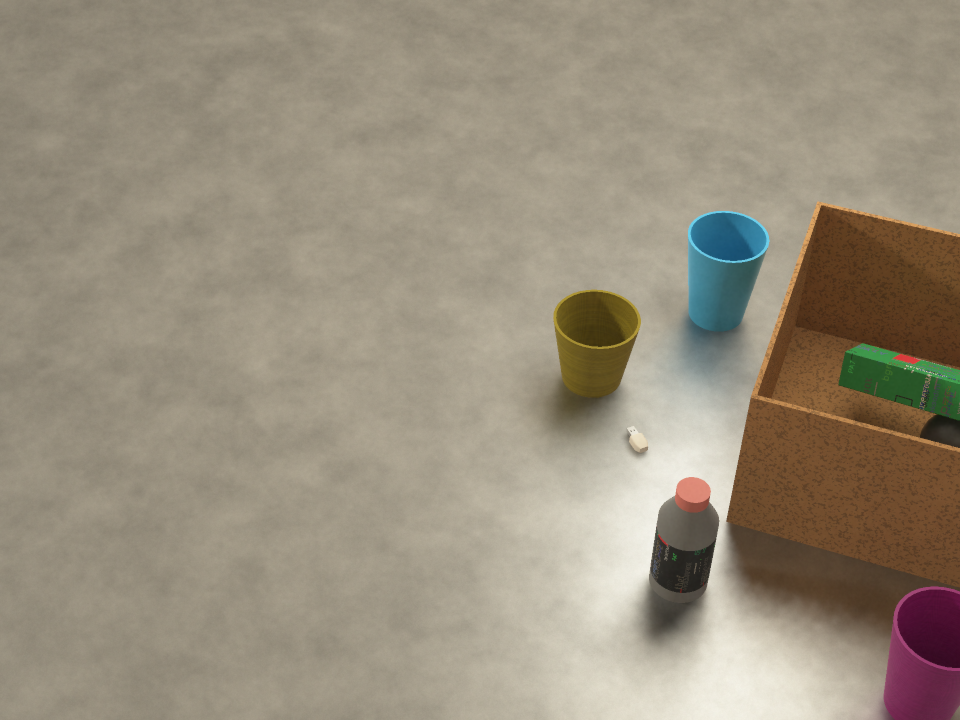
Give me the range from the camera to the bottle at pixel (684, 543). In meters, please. 1.39 m
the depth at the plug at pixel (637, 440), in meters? 1.58 m
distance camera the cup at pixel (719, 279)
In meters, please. 1.65 m
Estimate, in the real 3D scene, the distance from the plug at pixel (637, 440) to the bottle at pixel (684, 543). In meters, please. 0.21 m
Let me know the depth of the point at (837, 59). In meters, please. 2.10 m
